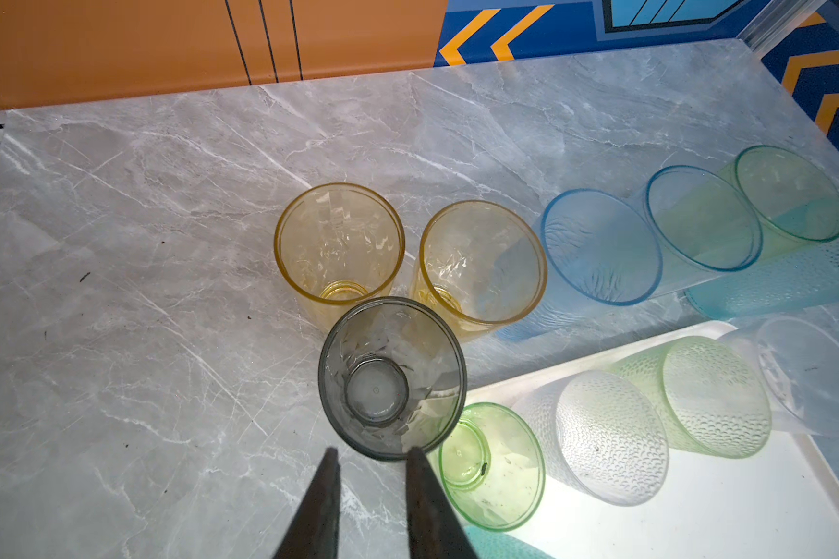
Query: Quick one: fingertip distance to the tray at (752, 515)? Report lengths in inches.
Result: 16.5
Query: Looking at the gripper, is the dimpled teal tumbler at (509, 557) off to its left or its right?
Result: right
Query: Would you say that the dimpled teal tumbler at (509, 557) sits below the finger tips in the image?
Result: yes
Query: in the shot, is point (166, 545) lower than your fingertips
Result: yes
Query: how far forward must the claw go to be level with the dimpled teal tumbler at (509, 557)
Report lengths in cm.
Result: 3.7
